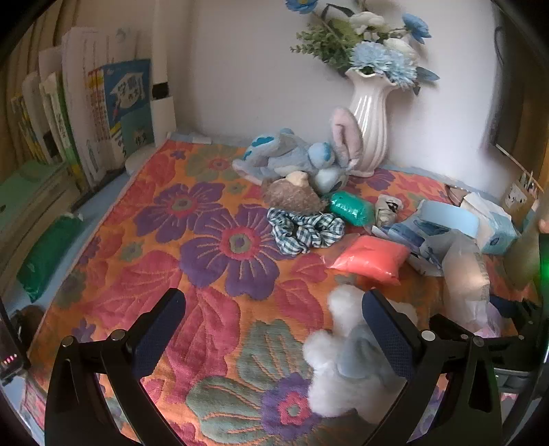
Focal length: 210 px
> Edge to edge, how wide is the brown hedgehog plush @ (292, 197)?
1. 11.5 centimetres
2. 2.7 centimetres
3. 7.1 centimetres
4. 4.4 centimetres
4
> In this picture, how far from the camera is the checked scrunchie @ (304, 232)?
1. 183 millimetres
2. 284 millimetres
1
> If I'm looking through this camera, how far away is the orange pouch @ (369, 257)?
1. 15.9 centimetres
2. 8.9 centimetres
1
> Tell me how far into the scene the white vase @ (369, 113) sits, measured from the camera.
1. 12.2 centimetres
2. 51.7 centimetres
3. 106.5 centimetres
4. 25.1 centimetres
4
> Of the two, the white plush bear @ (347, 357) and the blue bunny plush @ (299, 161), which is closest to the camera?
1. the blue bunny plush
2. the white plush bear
2
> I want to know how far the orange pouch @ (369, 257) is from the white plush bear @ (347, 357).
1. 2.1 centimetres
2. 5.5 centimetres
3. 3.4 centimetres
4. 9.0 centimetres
4
